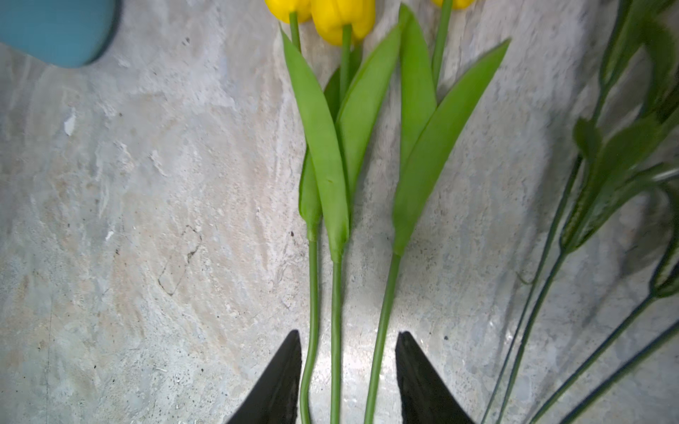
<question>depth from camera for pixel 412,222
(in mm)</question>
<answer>128</answer>
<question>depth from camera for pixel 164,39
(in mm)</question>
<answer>199</answer>
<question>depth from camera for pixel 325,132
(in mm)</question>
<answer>126</answer>
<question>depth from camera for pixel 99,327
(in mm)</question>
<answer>213</answer>
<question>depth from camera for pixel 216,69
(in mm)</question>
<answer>183</answer>
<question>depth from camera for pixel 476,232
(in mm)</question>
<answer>128</answer>
